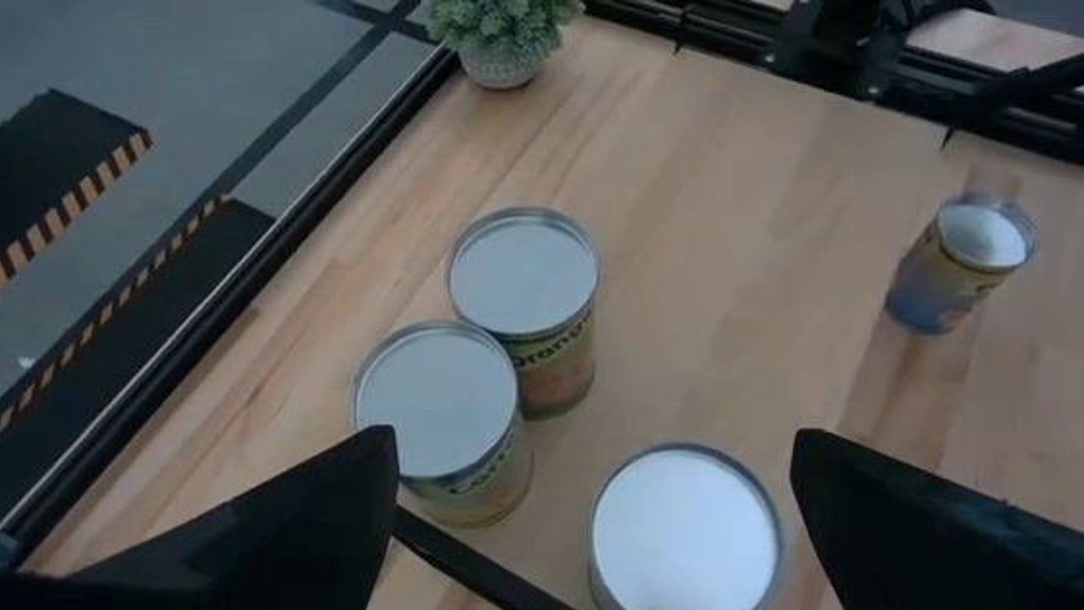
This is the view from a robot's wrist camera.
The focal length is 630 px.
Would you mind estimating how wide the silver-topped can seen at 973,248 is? 6.4 cm.
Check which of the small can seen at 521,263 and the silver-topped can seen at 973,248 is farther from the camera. The silver-topped can.
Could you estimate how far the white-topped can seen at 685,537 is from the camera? 22.1 cm.
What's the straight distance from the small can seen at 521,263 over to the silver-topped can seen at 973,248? 35.6 cm.
